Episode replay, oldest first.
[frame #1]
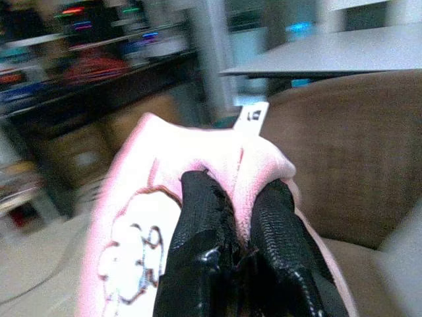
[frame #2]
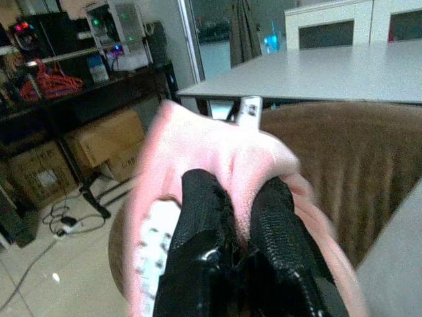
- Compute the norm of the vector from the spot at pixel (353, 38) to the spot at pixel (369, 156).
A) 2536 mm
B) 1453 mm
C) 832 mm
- C) 832 mm
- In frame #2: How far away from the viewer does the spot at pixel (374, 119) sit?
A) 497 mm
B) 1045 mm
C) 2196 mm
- A) 497 mm
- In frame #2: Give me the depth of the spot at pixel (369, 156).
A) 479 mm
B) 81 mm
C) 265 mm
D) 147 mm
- A) 479 mm
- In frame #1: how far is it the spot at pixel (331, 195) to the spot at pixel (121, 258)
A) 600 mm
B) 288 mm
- A) 600 mm
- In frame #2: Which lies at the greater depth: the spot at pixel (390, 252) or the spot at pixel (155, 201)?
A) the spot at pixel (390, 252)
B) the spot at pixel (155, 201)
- A) the spot at pixel (390, 252)
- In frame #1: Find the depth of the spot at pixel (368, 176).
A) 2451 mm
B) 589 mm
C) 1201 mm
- B) 589 mm
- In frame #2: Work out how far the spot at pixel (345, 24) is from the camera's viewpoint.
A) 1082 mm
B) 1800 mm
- A) 1082 mm
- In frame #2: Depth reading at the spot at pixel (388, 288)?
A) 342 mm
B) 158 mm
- A) 342 mm
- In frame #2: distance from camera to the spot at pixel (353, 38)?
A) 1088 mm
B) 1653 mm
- A) 1088 mm
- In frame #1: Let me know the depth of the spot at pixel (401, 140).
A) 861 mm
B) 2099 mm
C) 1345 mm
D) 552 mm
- D) 552 mm
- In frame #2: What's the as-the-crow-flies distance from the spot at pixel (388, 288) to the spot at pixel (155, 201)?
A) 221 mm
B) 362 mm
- B) 362 mm
